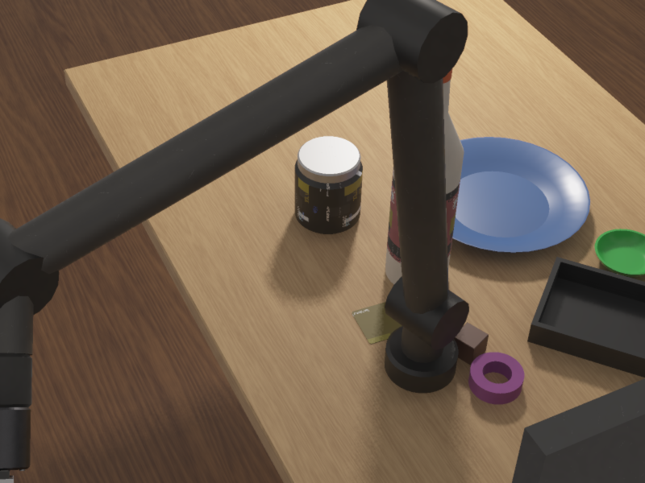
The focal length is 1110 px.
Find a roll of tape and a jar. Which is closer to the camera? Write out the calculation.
Roll of tape: at (493, 389), depth ≈ 119.0 cm
Jar: at (328, 185), depth ≈ 133.3 cm
Depths: 119.0 < 133.3
Closer: roll of tape
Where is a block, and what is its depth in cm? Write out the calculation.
Location: (471, 343)
Opposite edges: (461, 358), (479, 329)
Size in pixels = √((479 − 461)² + (358 − 329)²) = 34 px
True size ≈ 3.9 cm
Distance = focal length × true size ÷ size in pixels = 1110 × 3.9 ÷ 34 = 127.3 cm
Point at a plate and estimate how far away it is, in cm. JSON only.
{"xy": [517, 196], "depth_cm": 144.5}
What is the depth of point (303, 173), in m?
1.340
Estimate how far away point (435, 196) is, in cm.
100.7
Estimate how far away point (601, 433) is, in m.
0.590
